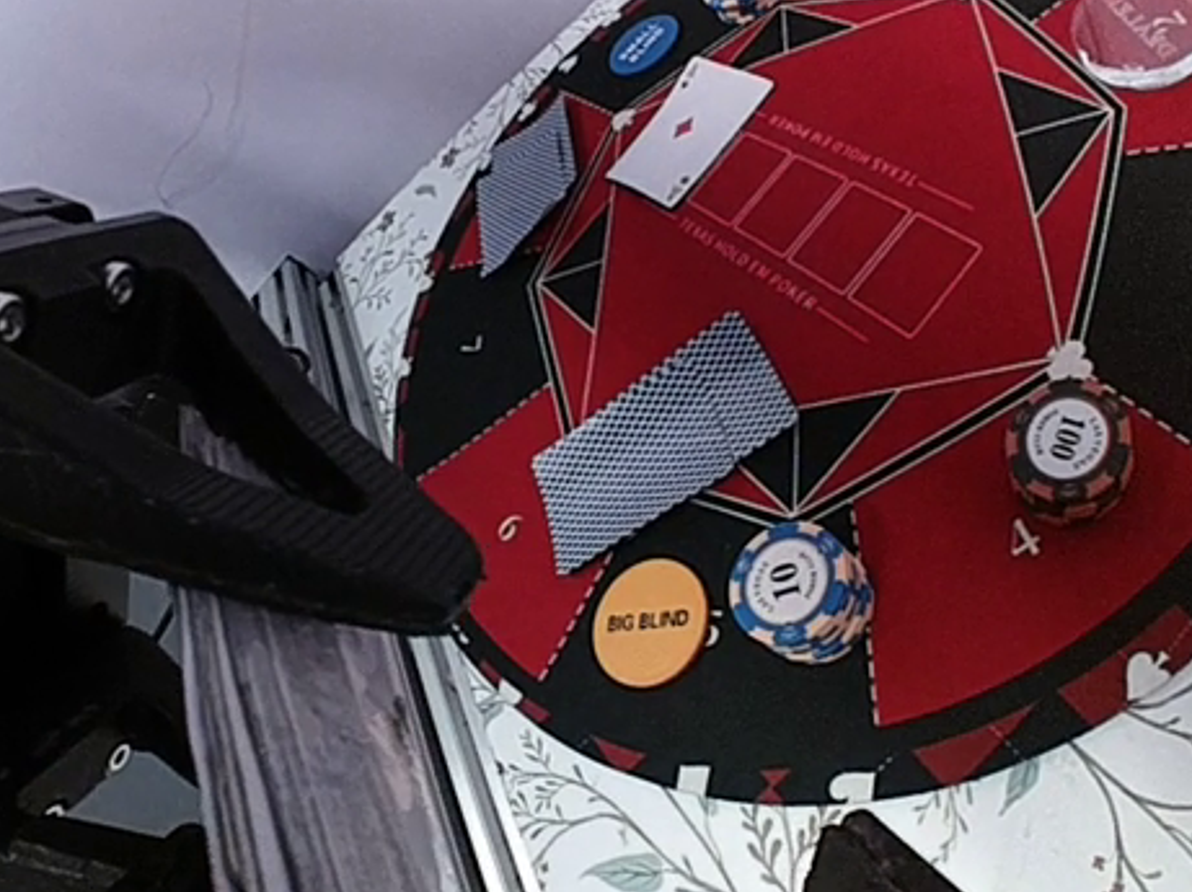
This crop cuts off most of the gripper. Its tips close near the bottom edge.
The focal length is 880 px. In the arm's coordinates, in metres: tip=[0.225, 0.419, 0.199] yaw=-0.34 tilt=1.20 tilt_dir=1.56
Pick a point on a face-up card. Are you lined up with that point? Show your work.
Face-up card: pixel (717, 99)
Where the gripper would land if it went straight down: (522, 870)
Offset right in the image ≈ -0.003 m
Offset up in the image ≈ 0.365 m
Image right, in the arm's axes = (cos(yaw), sin(yaw)) = (cos(-0.34), sin(-0.34)) = (0.943, -0.333)
Image up, in the arm's axes = (-sin(yaw), cos(yaw)) = (0.333, 0.943)
Move = offset right × image right + offset up × image up = -0.003 × (0.943, -0.333) + 0.365 × (0.333, 0.943) = (0.119, 0.345) m
New position = tip + move = (0.225, 0.419) + (0.119, 0.345) = (0.344, 0.764) m
Distance to move = √(0.119² + 0.345²) = 0.365 m
Lined up (within 0.02 m)? 0.365 ≥ 0.02, so no
